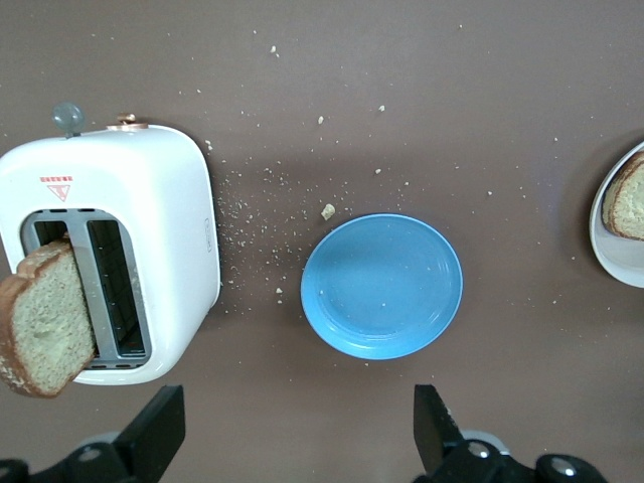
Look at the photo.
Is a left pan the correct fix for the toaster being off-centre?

Yes.

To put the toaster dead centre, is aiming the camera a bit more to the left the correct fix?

Yes.

